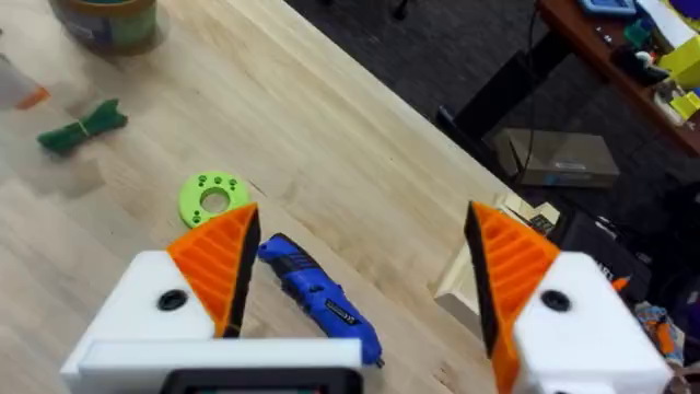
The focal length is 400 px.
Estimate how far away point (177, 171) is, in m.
0.544
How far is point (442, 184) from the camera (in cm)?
68.3
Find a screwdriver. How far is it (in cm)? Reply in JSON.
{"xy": [318, 296], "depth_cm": 49.6}
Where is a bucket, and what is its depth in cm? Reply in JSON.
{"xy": [107, 20], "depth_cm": 52.3}
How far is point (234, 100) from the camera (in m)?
0.619
